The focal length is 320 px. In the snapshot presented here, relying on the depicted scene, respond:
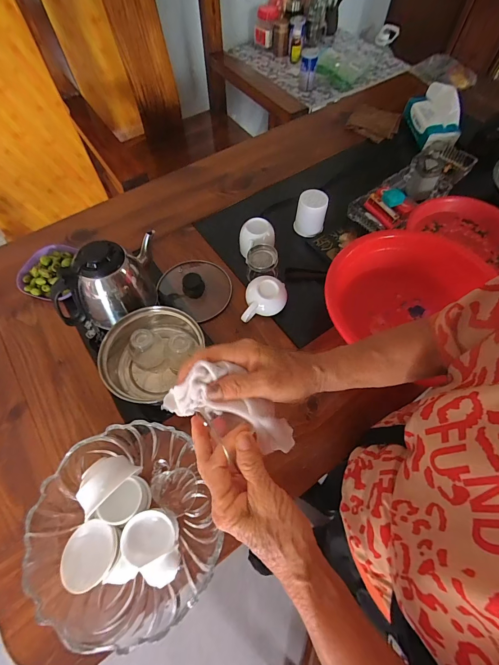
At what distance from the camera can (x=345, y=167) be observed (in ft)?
2.756

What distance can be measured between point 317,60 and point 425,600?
5.151ft

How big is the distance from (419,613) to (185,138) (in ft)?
5.266

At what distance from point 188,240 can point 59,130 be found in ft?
3.459

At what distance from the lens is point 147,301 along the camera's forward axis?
2.088ft

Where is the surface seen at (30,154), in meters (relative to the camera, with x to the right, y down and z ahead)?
(-0.890, -0.725, 1.296)

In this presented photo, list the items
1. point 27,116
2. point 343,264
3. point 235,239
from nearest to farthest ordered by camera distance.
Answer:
point 343,264, point 235,239, point 27,116

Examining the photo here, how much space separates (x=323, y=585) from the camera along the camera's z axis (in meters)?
0.246

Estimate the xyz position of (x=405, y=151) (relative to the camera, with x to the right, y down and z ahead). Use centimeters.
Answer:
(41.6, -48.3, 84.9)

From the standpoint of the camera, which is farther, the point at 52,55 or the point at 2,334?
the point at 52,55

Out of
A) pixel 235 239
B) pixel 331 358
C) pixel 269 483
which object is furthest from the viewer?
pixel 235 239

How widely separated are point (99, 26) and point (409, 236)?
1329mm

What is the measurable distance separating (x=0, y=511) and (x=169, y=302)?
1.444 ft

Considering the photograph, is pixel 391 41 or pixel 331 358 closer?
pixel 331 358

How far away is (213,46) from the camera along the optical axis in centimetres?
118.3

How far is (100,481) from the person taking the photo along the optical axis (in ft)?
1.288

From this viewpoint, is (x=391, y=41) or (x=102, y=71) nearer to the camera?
(x=102, y=71)

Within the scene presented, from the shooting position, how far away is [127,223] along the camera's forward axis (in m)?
0.771

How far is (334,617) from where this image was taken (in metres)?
0.236

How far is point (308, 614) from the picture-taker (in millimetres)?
235

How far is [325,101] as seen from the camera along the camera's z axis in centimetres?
128.6

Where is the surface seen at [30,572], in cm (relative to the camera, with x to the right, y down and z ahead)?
(-24.8, 27.2, 36.2)

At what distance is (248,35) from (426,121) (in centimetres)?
105.8
